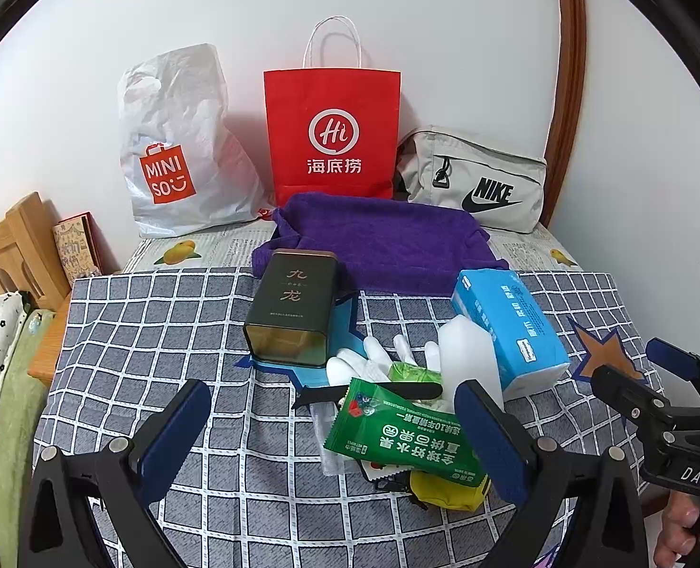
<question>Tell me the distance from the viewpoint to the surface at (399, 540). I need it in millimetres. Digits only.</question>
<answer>162</answer>
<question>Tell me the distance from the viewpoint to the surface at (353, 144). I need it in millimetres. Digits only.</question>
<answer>470</answer>
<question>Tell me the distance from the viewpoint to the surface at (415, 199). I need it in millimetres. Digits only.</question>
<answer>554</answer>
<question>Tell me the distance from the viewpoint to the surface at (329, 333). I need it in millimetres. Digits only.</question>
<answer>269</answer>
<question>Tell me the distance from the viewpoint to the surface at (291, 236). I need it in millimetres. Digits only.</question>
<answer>422</answer>
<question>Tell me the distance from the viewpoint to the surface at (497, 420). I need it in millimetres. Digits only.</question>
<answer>76</answer>
